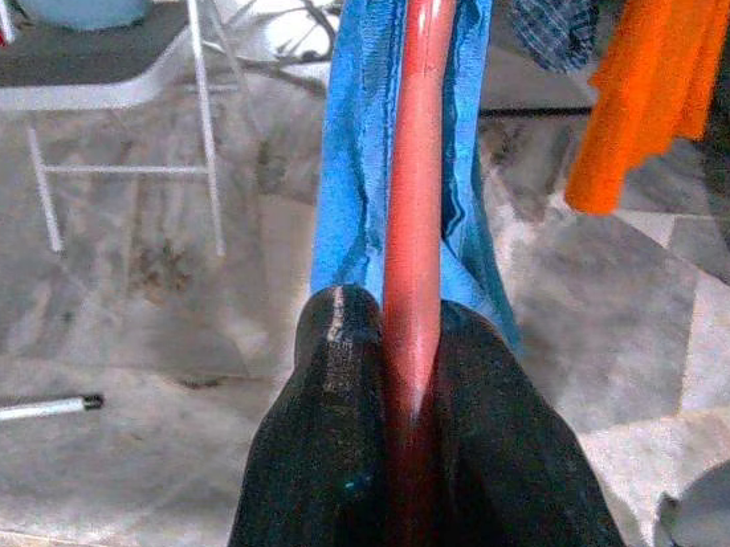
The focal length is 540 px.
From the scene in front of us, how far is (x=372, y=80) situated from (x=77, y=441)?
37.72 inches

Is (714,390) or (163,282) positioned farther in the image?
(163,282)

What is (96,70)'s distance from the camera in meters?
0.914

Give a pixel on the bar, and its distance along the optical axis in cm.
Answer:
[414, 237], 9.2 cm

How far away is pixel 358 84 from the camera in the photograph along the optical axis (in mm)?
132

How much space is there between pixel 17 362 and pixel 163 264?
322 mm

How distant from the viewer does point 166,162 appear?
1350 mm

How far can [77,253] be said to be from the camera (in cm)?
116.7

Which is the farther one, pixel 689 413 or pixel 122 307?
pixel 122 307

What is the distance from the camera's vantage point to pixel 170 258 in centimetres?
113.3

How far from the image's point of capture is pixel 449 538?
0.062 meters

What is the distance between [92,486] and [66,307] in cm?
39.1

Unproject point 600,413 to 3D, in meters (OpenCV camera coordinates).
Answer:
(0.368, 0.219, 0.839)

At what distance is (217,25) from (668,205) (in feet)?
3.334

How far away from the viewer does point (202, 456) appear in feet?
2.822

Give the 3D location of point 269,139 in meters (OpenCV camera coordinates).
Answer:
(-0.240, -0.337, 1.370)

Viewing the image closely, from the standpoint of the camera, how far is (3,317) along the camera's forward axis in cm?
107.1

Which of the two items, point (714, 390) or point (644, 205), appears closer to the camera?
point (714, 390)
